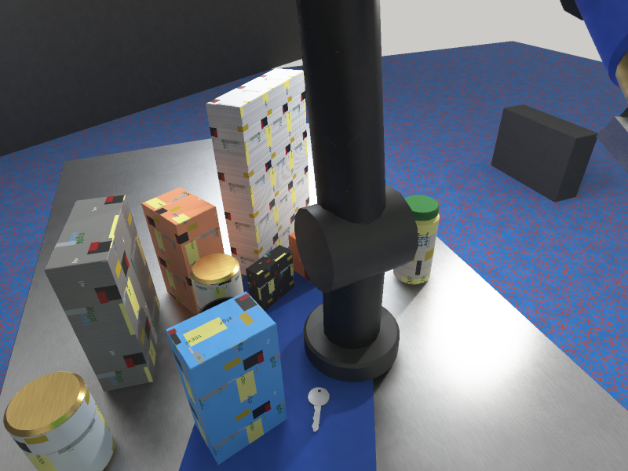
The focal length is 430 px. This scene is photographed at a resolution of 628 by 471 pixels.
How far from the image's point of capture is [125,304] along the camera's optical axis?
0.497m

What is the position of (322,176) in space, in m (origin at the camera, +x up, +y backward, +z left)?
(0.062, -0.451, -0.009)

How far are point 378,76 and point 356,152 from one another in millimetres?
75

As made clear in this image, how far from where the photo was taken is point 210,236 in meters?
0.624

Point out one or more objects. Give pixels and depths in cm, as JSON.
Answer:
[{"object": "box", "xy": [261, 161], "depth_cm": 65.4}, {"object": "key", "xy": [318, 403], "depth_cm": 53.4}, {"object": "can", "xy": [60, 425], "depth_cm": 40.8}]

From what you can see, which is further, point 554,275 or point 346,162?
point 554,275

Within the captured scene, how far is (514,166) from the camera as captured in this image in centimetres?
243.0

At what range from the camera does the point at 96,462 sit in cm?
46.0

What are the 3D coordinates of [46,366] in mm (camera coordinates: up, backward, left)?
(-184, -598, 374)

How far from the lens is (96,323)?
1.634ft

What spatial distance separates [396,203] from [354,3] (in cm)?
20.8

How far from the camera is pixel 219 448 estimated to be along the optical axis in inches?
18.27

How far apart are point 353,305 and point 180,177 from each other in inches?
28.24

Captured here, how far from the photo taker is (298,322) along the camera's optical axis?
654 mm

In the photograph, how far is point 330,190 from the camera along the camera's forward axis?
45.0 centimetres

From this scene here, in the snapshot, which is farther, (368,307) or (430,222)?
(430,222)

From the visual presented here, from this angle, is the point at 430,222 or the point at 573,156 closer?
the point at 430,222

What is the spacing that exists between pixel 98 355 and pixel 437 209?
0.504 m
